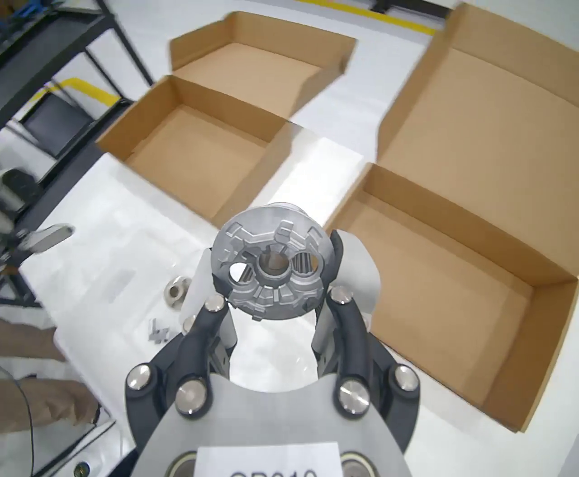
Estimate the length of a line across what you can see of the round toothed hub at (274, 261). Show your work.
Physical size ~ 6.0 cm
Opposite edges: (245, 210), (303, 313)
Size in pixels = sqrt((303 - 245)**2 + (313 - 210)**2) = 118 px
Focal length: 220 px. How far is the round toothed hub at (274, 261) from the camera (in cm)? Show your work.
Depth = focal length * physical size / size in pixels = 220 * 6.0 / 118 = 11.2 cm
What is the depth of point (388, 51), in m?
1.231
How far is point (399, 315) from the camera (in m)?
0.315
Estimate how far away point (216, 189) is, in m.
0.424
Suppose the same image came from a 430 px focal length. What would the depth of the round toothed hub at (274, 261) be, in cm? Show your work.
Depth = focal length * physical size / size in pixels = 430 * 6.0 / 118 = 21.9 cm
